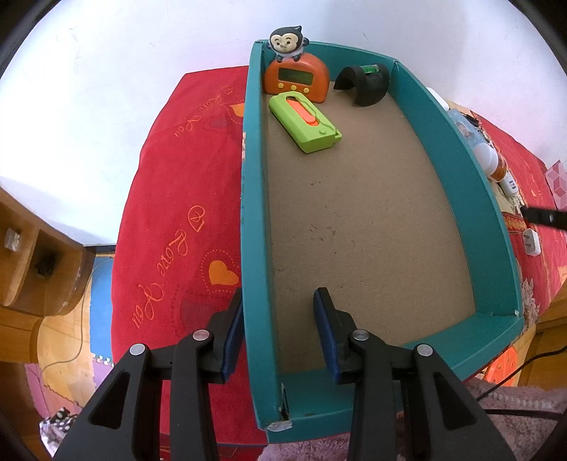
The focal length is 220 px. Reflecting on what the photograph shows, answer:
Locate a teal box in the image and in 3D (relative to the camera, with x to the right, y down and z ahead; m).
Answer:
[461, 149], at (0.152, -0.075, 0.130)

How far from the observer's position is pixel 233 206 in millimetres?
158

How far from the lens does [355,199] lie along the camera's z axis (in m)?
0.155

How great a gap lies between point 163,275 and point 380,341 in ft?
0.463

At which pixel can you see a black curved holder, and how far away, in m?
(365,83), 0.173 m

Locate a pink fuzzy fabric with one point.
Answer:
[514, 418]

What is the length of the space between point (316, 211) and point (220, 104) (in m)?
0.164

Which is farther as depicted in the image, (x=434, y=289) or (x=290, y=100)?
(x=290, y=100)

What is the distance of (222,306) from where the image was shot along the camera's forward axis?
13.4cm

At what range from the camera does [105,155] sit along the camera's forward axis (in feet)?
1.083

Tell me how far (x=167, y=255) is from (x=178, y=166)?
8.1 centimetres

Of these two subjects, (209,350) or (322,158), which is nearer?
(209,350)

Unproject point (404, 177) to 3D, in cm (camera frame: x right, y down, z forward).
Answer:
(10.5, -5.2, 16.6)

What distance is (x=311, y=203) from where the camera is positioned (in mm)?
152

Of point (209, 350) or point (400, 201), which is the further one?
point (400, 201)

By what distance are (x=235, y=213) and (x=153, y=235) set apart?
69 millimetres

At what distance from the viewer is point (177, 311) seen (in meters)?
0.131

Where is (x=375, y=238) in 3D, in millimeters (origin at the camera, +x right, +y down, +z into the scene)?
(64, 0, 143)

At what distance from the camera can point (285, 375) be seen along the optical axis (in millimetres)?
110

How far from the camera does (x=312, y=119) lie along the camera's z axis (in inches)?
6.49
